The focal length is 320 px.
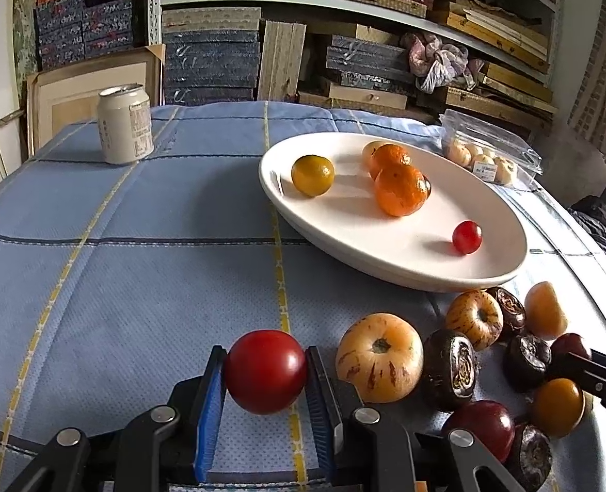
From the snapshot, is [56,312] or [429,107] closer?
[56,312]

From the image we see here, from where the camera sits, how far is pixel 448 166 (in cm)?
35.0

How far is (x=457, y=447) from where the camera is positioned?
0.202 ft

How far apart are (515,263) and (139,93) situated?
40.3 cm

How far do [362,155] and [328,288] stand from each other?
0.211 m

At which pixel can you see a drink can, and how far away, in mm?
(125, 130), 296 mm

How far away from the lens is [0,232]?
195 mm

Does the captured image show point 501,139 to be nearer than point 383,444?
No

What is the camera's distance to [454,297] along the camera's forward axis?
0.218 m

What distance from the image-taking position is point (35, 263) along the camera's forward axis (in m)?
0.182

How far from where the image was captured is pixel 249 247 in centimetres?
23.1

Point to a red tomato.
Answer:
(265, 373)

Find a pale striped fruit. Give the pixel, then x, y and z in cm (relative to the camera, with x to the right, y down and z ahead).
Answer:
(381,357), at (3.7, 5.1, 13.7)

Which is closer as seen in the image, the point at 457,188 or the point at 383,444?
the point at 383,444

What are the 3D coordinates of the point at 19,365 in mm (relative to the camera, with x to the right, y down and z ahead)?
(-165, 67, 120)

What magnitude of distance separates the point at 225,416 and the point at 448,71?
1.421m

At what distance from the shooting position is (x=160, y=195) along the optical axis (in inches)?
10.79

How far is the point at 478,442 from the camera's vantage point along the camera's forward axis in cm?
6.2

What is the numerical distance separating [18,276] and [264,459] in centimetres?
21.9

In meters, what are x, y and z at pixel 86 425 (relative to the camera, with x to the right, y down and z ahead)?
(-0.105, 0.087, 0.110)
